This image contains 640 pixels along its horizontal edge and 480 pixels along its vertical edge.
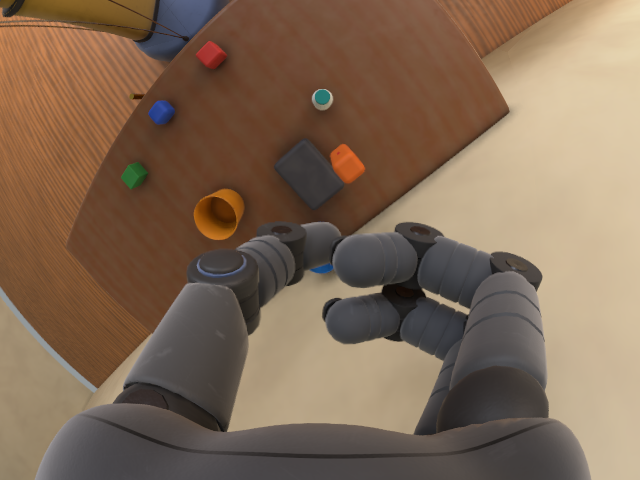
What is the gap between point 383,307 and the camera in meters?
0.113

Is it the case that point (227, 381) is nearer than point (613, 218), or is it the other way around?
point (227, 381)

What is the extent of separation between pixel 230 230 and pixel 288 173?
184mm

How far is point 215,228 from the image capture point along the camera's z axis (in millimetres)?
605

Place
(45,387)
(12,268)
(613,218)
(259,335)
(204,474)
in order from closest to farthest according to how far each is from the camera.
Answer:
(204,474) < (613,218) < (259,335) < (12,268) < (45,387)

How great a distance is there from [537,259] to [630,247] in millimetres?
116

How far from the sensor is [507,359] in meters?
0.045

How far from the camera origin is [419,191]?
1.895ft

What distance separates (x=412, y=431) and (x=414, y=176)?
522 millimetres

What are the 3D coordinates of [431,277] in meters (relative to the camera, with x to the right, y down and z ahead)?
(0.042, 0.014, 0.097)

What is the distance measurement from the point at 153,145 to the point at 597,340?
82.5cm

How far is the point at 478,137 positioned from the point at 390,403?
23.40 inches

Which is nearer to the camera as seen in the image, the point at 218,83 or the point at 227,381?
the point at 227,381

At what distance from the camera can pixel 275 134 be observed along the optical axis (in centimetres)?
56.1

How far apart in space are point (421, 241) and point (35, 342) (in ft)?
16.353

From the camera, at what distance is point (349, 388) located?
313mm

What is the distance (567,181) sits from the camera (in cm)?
27.0

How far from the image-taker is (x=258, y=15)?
44.4cm

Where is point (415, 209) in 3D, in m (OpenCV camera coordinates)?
(0.192, -0.061, 0.534)

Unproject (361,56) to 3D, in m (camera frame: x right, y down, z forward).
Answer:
(0.086, -0.382, 0.487)

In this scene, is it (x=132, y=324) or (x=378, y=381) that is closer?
(x=378, y=381)

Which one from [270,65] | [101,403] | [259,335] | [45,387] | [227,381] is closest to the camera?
[227,381]

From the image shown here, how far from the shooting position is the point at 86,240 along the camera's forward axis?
672 millimetres
